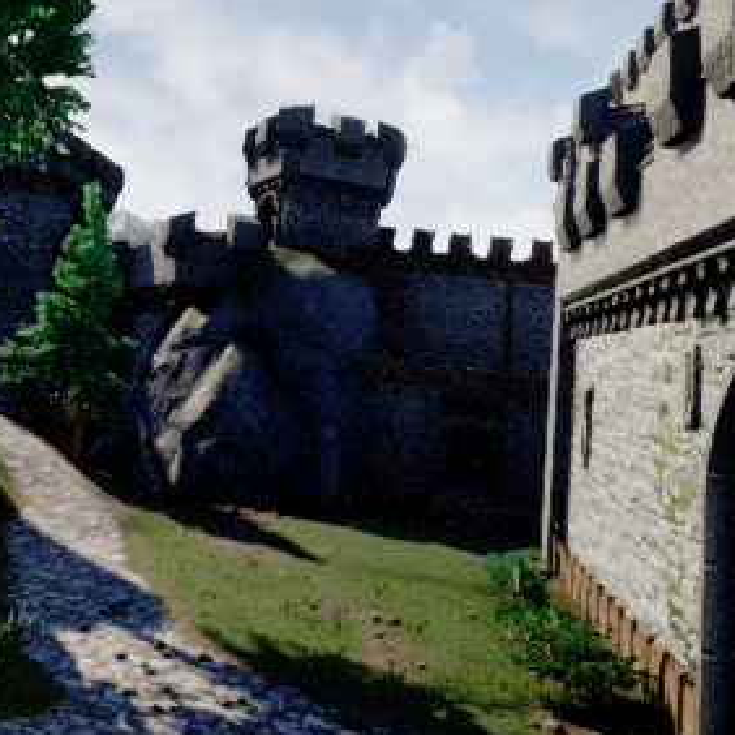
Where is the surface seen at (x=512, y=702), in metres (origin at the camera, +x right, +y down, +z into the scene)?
(2.45, 5.74, 16.87)

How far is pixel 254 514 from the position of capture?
30.2 m

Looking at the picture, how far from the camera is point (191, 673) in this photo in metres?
15.7

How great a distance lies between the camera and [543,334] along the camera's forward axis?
139 ft

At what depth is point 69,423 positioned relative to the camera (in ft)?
100

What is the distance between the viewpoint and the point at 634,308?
20.1m

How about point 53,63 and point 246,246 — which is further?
point 246,246

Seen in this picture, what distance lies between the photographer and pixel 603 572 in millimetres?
22676

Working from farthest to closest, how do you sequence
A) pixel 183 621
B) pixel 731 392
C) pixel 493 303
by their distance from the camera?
pixel 493 303
pixel 183 621
pixel 731 392

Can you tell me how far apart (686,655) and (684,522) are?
2176 mm

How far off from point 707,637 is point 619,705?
116 inches

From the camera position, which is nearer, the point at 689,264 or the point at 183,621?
the point at 689,264

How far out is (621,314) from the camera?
21892mm

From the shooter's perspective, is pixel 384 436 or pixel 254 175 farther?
pixel 254 175

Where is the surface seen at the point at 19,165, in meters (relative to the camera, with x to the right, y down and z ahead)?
(-21.05, -12.19, 47.01)

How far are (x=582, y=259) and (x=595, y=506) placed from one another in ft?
21.9

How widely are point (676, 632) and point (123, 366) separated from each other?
36565 mm

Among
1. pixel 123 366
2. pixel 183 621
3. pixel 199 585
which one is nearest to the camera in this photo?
pixel 183 621

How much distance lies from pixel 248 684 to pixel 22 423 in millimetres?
22035

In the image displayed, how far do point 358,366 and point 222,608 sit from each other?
56.6 ft

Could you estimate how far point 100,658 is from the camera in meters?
15.7

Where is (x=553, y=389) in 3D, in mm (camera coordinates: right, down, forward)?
(5742, 393, 27886)

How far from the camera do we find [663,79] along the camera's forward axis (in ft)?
50.0
